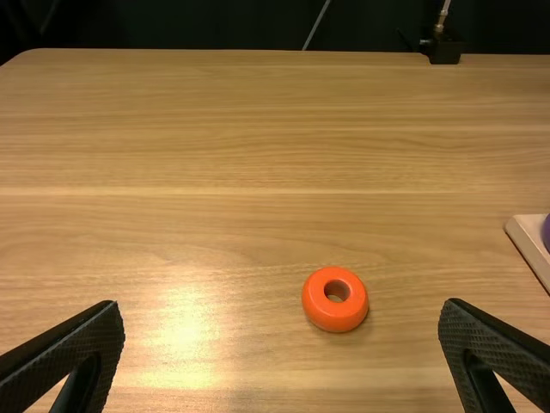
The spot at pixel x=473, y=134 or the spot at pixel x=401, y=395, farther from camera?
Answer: The spot at pixel x=473, y=134, it's more distant.
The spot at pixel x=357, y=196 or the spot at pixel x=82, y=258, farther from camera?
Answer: The spot at pixel x=357, y=196, it's more distant.
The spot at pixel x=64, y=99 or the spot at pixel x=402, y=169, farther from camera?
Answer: The spot at pixel x=64, y=99, it's more distant.
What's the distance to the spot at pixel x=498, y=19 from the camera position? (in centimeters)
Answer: About 55.6 cm from the camera.
